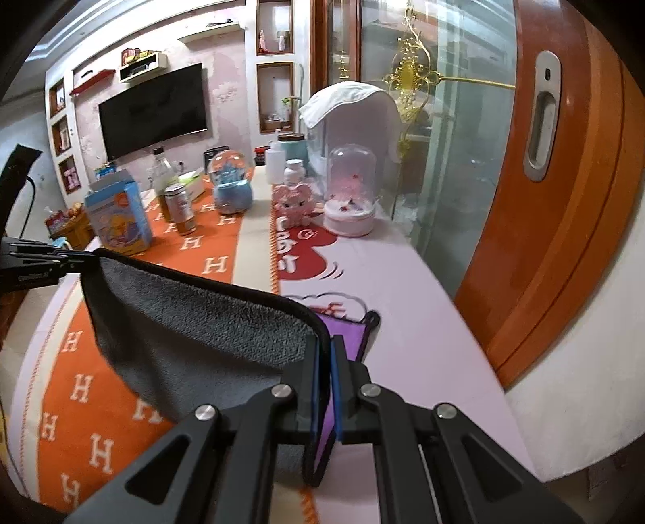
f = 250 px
Input: Suppose a depth sensor's output is colored so far things are bright and near things are dark. Which of the snow globe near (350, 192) or the dark TV shows up brighter?
Output: The dark TV
Input: If the image is covered over from the bottom upward, is the dark TV hidden before the snow globe?
Output: No
Input: If you read the image row by row starting at the top edge, which of the snow globe or the dark TV comes up first?
Output: The dark TV
Input: To slide the snow globe until it touches the dark TV, which way, left or right, must the snow globe be pushed as seen in the image?
Output: Left
Input: Which vertical rule-of-thirds line is the dark TV nearer to: left or right?
Output: Left
Input: Is it wrong to say that the snow globe sits left of the bottle near (164, 175) from the camera's point of view?
Output: Yes
